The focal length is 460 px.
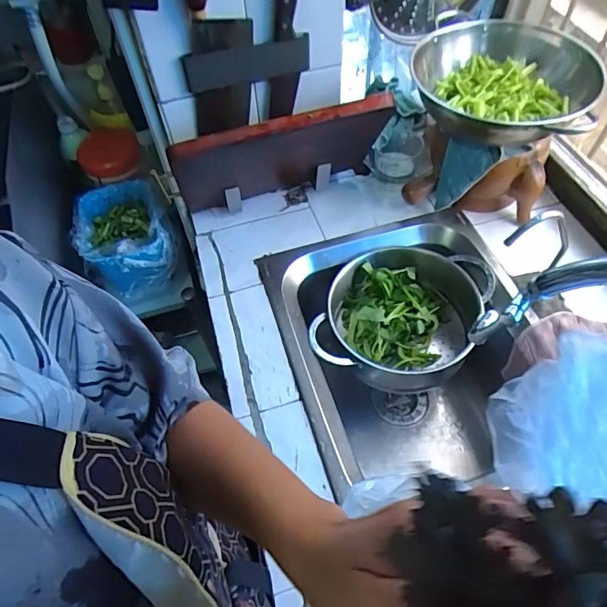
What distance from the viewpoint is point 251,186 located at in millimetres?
849

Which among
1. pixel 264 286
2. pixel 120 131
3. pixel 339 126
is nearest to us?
pixel 339 126

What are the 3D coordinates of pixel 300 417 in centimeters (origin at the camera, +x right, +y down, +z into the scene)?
(-0.4, 16.4, 66.4)

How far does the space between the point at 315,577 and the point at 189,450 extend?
0.510 feet

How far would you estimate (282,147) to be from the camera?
725 mm

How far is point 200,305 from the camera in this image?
0.976m

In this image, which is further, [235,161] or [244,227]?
[244,227]

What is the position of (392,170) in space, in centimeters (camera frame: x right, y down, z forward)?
(16.6, -24.8, 86.1)

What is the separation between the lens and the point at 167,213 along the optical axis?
948 mm

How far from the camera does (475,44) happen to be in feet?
2.539

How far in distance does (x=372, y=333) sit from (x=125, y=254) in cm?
47.5

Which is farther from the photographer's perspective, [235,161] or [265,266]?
[265,266]

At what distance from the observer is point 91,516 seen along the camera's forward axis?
231 millimetres

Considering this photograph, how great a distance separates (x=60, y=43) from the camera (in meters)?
1.052

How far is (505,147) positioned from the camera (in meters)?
0.718

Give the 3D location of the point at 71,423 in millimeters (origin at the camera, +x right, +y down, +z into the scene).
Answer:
(-128, 66, 254)

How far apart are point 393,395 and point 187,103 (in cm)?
57.5

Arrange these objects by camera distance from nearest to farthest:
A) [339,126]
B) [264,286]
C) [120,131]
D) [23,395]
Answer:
1. [23,395]
2. [339,126]
3. [264,286]
4. [120,131]

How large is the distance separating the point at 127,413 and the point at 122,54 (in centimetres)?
59.2

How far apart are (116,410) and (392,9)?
32.11 inches

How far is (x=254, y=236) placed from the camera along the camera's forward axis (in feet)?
2.808

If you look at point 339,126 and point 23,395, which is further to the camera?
point 339,126

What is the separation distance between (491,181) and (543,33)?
0.226 metres
